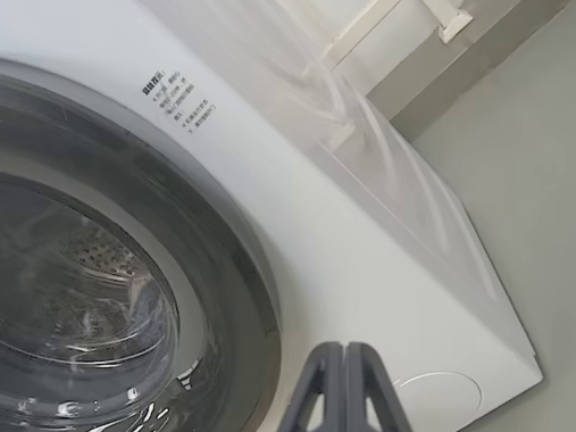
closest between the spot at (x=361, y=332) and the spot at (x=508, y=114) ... the spot at (x=361, y=332)
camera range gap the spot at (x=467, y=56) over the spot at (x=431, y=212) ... 17.8 inches
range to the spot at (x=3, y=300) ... 21.2 inches
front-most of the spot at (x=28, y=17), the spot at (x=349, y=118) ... the spot at (x=28, y=17)
